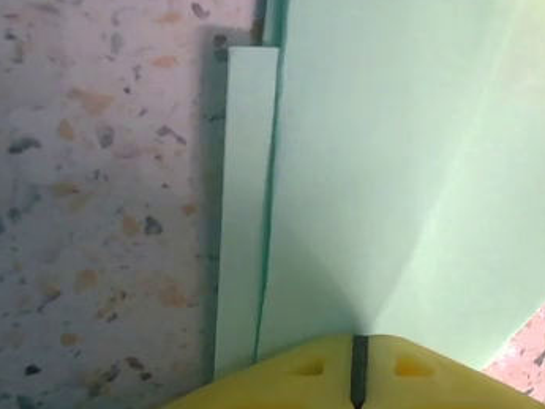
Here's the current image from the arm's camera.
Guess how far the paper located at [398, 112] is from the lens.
Approx. 86 millimeters
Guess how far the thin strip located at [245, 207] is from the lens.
Approx. 81 millimeters
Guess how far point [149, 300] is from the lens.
Approx. 79 millimeters
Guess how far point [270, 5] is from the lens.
Approx. 75 millimeters
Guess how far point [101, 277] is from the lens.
Approx. 76 millimeters
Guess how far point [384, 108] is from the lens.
Approx. 85 millimeters
